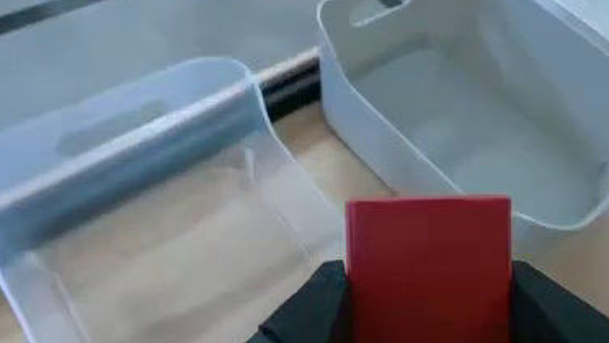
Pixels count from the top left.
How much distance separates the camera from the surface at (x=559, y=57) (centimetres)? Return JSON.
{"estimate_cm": 33.8}
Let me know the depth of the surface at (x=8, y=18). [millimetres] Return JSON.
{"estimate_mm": 1735}
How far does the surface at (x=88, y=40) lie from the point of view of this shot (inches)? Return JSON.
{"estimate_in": 67.2}
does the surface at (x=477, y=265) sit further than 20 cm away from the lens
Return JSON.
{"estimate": false}
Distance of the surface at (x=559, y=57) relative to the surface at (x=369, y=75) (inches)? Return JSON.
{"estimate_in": 5.2}
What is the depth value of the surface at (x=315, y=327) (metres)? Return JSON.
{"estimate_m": 0.075}
